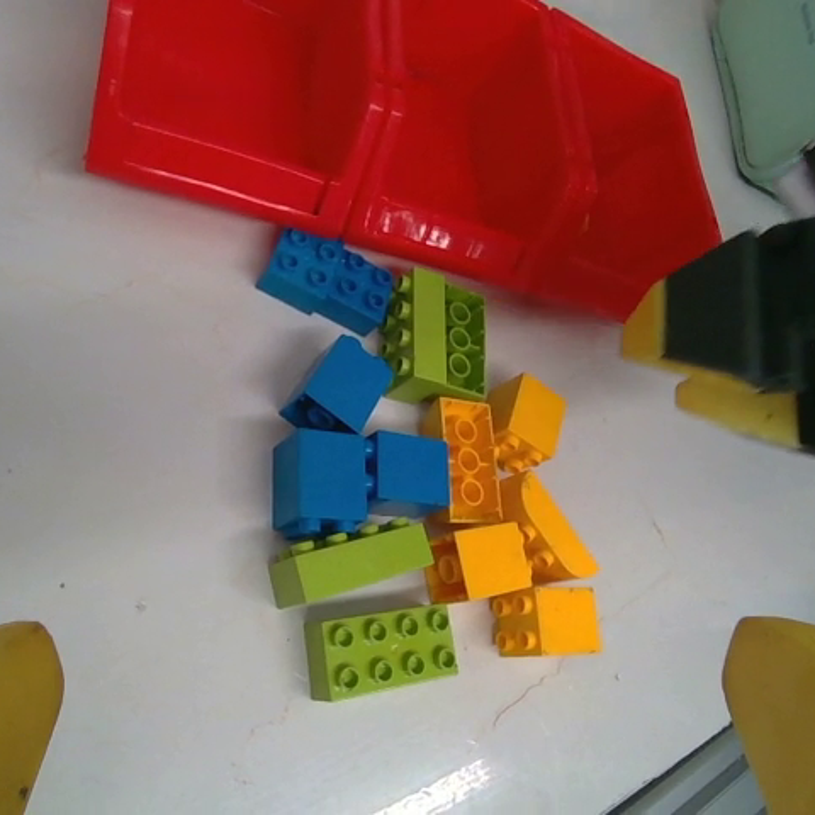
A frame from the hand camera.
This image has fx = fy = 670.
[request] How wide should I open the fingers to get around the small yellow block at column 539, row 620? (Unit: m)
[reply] 0.030
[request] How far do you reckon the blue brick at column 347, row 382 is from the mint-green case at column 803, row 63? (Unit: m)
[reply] 0.581
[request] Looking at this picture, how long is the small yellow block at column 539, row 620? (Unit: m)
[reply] 0.049
